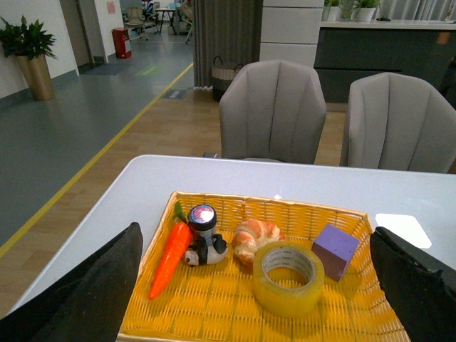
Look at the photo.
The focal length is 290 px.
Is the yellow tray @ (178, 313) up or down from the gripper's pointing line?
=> Go down.
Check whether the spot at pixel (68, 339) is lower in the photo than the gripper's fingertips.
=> Yes.
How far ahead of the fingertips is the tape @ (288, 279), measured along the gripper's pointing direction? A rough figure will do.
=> The tape @ (288, 279): 24 cm.
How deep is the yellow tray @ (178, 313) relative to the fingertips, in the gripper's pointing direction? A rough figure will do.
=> Approx. 18 cm.
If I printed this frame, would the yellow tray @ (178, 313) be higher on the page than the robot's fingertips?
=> No.
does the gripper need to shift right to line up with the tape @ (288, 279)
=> Yes.
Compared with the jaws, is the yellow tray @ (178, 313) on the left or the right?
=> Hmm, left.
